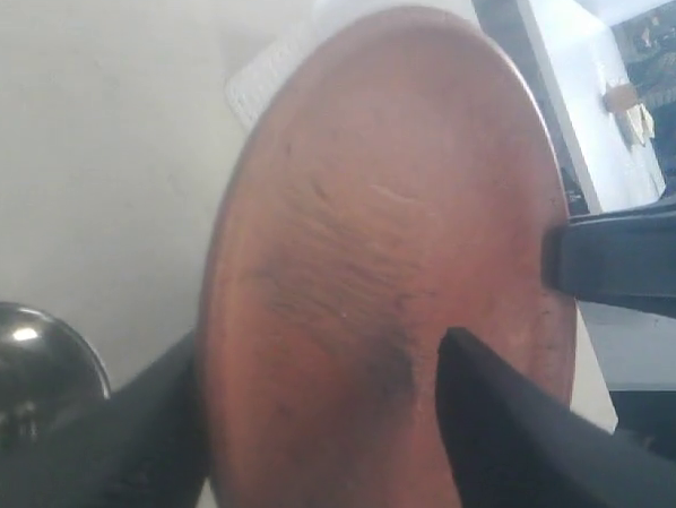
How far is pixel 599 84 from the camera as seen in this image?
5.767 feet

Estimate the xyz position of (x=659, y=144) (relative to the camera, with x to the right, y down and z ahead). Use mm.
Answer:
(1603, -548, 2789)

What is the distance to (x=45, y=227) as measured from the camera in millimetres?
262

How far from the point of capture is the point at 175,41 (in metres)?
0.363

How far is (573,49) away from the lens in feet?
5.092

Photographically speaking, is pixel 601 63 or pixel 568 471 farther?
pixel 601 63

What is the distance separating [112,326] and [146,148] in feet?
0.348

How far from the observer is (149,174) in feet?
1.033

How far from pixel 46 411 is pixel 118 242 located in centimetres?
12.9

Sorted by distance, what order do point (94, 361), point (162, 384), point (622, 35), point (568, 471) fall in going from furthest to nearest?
point (622, 35) → point (94, 361) → point (162, 384) → point (568, 471)

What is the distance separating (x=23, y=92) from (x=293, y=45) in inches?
6.09

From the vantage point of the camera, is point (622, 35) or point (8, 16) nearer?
point (8, 16)

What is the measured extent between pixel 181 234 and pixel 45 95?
0.098 m

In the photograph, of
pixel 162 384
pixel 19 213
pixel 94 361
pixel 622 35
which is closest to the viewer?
pixel 162 384

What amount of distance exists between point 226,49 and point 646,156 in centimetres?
221.0

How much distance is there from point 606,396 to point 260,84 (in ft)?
2.540

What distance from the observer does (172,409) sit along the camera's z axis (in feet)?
0.277

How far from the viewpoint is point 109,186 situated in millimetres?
293

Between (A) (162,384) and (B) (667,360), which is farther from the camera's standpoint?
(B) (667,360)

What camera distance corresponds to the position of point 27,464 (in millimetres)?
62

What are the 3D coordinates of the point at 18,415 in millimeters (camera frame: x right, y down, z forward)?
(-98, 50, 175)

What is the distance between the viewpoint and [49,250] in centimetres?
26.1

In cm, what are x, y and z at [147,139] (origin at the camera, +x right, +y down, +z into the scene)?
(-11.0, -6.6, 32.1)
